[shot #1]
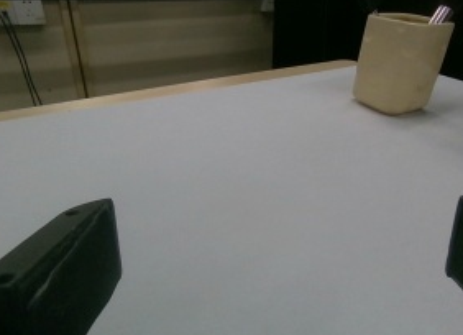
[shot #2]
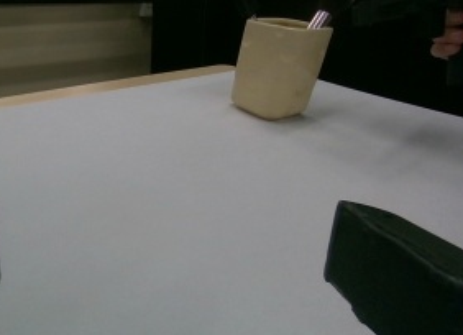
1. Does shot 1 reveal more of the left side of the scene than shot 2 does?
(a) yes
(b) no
a
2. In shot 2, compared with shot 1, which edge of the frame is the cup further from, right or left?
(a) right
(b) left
a
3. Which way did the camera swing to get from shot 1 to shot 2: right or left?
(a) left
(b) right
b
